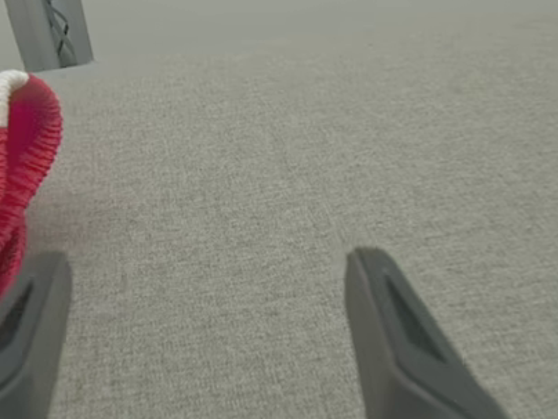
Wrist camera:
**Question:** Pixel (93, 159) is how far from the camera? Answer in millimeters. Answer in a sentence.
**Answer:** The camera sees pixel (93, 159) at a depth of 274 mm.

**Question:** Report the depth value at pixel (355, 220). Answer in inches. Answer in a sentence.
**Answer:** The camera is separated from pixel (355, 220) by 9.2 in.

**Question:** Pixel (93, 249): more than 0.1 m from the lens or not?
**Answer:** Yes

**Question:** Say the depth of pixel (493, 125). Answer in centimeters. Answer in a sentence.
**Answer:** Along the camera's viewing axis, pixel (493, 125) is 29.0 cm out.

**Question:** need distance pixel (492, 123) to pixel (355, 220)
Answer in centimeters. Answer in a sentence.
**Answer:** Pixel (492, 123) and pixel (355, 220) sit about 9.1 cm from each other.

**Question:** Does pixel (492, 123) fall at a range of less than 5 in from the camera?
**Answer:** No

